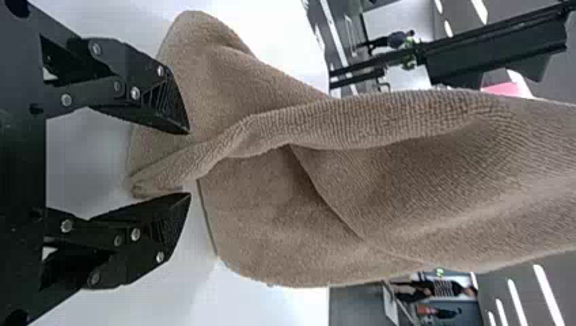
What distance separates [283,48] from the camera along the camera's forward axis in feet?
1.766

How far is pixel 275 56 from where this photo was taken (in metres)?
0.497

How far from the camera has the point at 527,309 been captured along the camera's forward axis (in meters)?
6.165

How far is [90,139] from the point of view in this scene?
0.201 metres

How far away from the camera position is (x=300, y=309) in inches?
16.66

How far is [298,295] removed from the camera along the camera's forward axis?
0.421 metres

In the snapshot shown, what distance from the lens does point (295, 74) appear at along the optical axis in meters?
0.575

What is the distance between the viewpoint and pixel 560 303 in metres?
4.297

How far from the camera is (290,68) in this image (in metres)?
0.554
